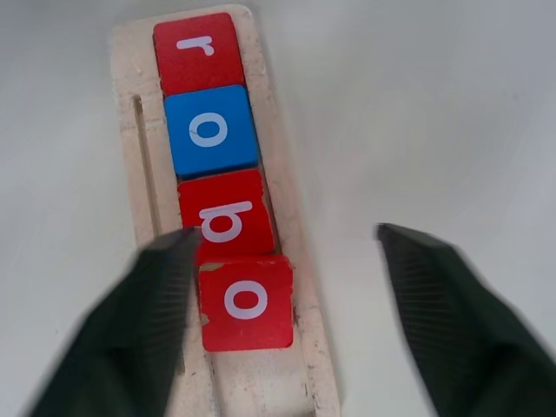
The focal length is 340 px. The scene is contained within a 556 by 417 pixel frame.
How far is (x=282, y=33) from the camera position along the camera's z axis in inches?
5.81

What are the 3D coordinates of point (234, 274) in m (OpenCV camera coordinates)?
(-0.013, 0.021, 0.111)

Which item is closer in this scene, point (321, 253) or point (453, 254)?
point (453, 254)

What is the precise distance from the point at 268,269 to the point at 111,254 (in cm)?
6.9

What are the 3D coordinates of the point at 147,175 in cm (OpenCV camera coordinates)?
(-5.0, -1.3, 13.5)

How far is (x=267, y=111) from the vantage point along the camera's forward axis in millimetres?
138

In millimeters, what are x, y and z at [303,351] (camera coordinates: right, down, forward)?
(11, 53, 127)

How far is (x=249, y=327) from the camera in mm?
113

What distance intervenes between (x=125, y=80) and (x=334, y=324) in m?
0.127

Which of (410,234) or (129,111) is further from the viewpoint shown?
(129,111)

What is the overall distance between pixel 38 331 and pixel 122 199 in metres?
0.061

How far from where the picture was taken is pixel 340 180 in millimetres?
138

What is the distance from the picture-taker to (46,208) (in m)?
0.140

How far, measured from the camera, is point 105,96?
0.490ft

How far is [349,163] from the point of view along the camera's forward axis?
139 millimetres

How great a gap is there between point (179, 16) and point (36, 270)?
11.9 cm

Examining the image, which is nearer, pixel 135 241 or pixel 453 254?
pixel 453 254

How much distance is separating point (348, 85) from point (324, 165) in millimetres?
37

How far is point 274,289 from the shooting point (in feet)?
0.368

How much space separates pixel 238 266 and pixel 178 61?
0.084 metres

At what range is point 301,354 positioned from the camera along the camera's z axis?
12.7 cm
